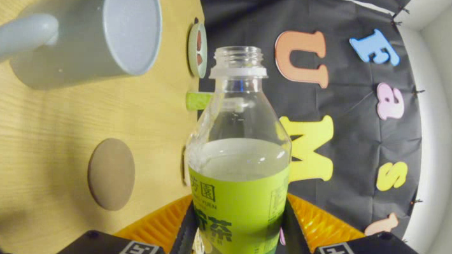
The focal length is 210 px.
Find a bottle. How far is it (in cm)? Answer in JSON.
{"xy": [238, 145], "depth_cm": 9.9}
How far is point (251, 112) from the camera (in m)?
0.106
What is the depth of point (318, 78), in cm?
90.2
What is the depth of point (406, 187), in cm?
86.4
